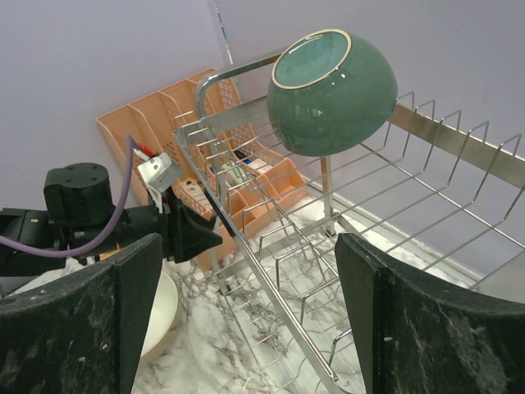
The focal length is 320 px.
> How far is the teal bowl at (332, 90) from where the picture was taken (centimeters)? Tell me briefly.
Roughly 31.5 centimetres.
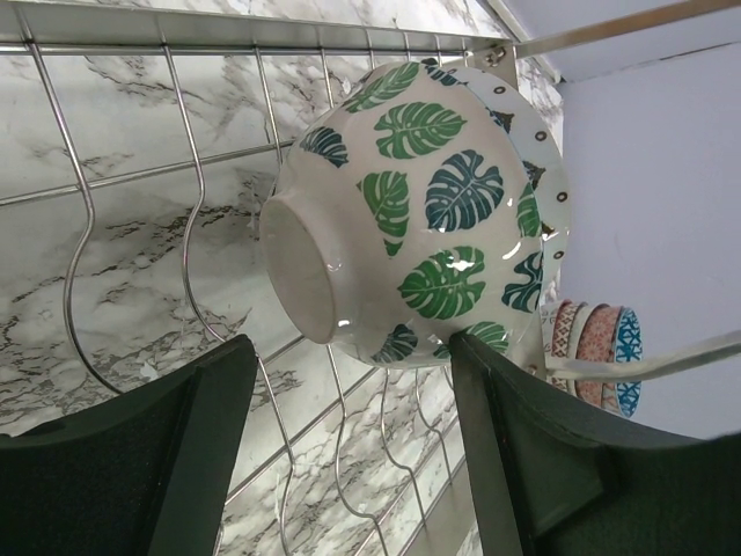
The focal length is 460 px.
> How far is the leaf-print bowl at (400, 248) from where the picture was taken (centimeters)? Tell me briefly.
Roughly 13.3 centimetres.
